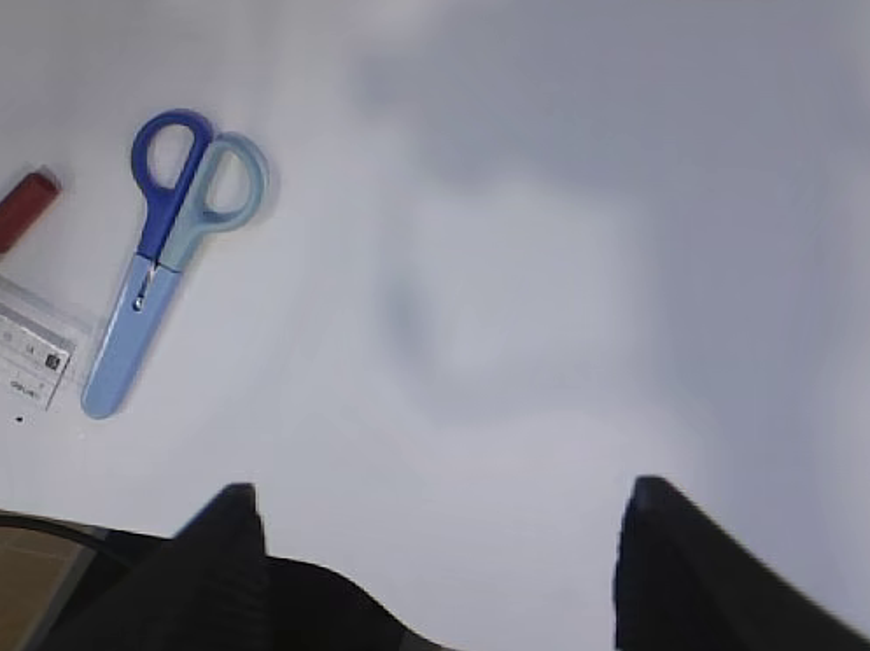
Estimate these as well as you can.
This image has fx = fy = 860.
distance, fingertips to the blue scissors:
22.9 cm
